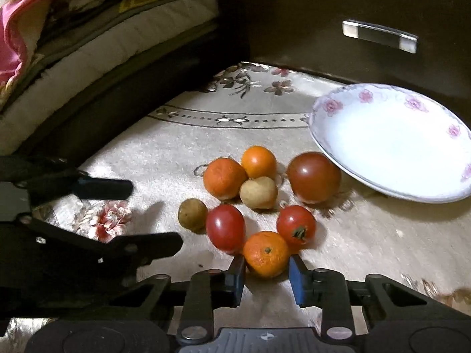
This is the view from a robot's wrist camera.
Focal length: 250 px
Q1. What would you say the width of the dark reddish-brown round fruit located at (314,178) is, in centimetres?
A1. 3.7 cm

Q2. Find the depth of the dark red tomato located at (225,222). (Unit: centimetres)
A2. 16.9 cm

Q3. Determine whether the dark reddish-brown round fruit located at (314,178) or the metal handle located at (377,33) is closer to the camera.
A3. the dark reddish-brown round fruit

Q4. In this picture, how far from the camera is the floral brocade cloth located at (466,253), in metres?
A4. 0.150 m

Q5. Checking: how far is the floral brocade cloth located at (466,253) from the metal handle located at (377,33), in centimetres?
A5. 24.5 cm

